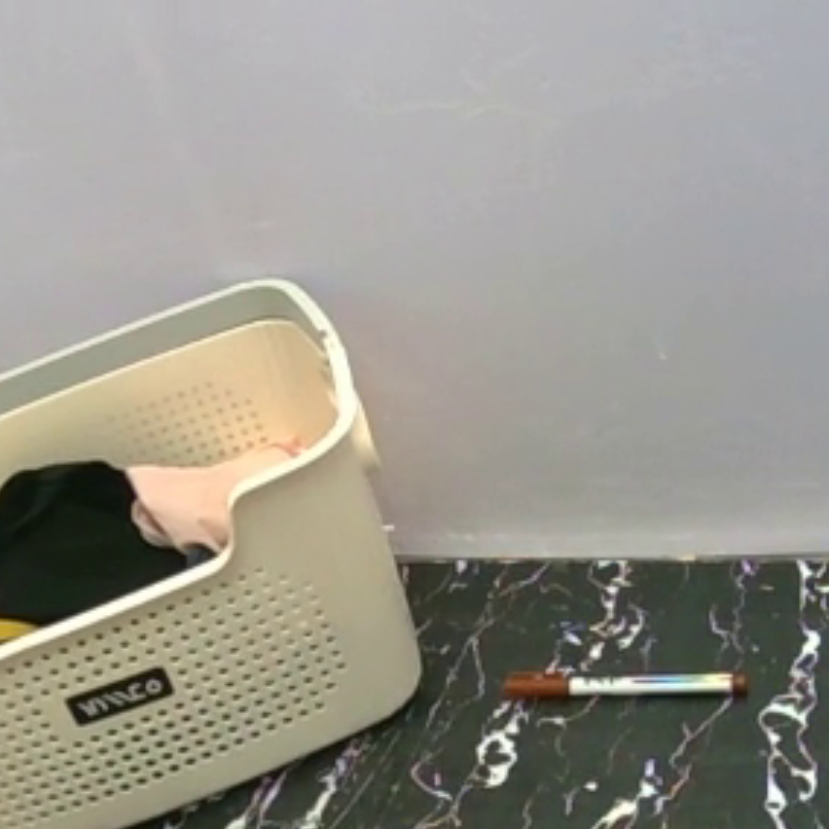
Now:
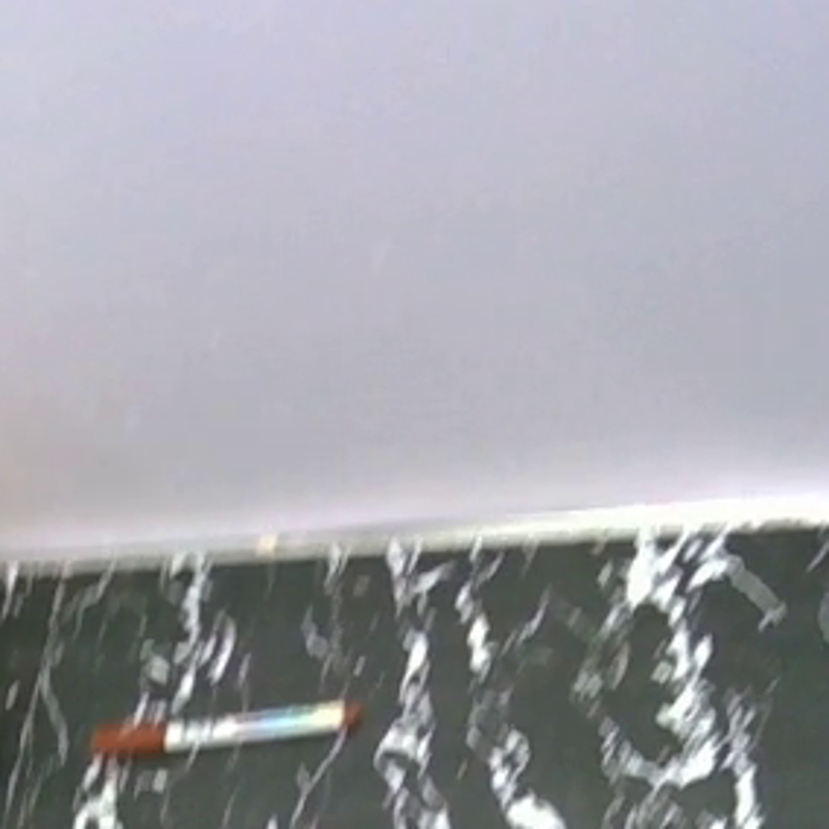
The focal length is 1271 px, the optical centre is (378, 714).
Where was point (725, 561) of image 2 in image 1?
out of view
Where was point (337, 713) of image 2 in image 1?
[727, 682]
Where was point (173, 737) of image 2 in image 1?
[577, 686]
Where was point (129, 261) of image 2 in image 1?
[599, 280]
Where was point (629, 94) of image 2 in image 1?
out of view
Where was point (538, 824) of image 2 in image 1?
out of view
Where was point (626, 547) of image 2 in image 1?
out of view
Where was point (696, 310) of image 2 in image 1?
out of view
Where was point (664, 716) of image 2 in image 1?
out of view
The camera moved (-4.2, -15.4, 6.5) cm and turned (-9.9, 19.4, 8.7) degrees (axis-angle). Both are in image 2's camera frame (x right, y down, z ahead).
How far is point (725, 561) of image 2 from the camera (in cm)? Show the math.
In image 1: out of view, so can't triangulate
Depth by eye ≈ 67.5 cm
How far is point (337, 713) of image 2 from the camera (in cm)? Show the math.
In image 1: (727, 682)
Lens distortion: small
With the camera's turn undone = (727, 682) rotated by (9.9, -19.4, -8.7) degrees = (266, 443)
Disparity in y = 443 - 713 = -270 px
Pixels from centre = 443 - 714 = -271 px
Depth = (focal length × move down - pixels from centre × move ahead) / disparity = (1271 × (-15.4) - (-271) × 6.5) / (-270) = (-19573.4 - (-1761.5)) / (-270) = -17811.9 / (-270) = 66.0 cm
